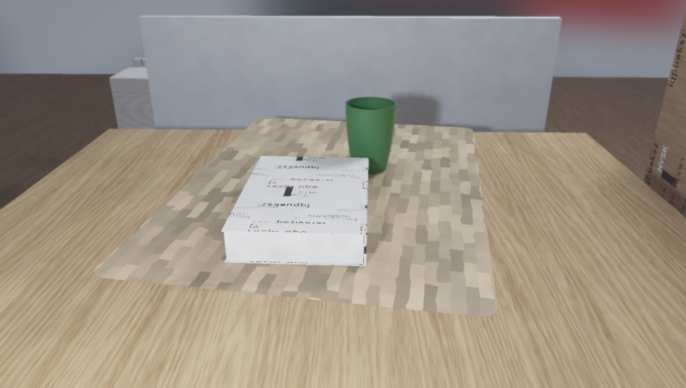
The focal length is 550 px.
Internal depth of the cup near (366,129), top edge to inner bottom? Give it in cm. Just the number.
8
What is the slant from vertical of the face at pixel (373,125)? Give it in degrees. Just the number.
3
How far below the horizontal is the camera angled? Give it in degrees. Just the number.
25
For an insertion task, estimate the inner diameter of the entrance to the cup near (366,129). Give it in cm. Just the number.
6
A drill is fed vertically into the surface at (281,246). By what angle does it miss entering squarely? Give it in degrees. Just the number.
90
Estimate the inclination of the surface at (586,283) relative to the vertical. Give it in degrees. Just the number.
90
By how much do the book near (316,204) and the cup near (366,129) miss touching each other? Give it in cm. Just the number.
2
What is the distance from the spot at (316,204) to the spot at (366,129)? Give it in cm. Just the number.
16
